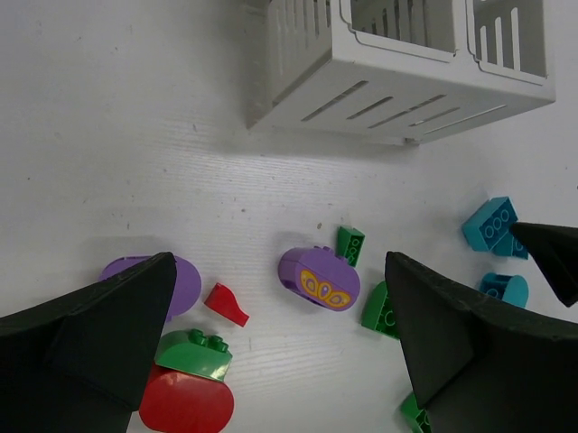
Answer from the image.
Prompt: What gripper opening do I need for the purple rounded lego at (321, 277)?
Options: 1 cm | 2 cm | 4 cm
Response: 4 cm

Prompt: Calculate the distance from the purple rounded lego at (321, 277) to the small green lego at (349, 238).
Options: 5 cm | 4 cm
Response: 5 cm

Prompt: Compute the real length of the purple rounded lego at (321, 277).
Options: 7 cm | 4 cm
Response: 7 cm

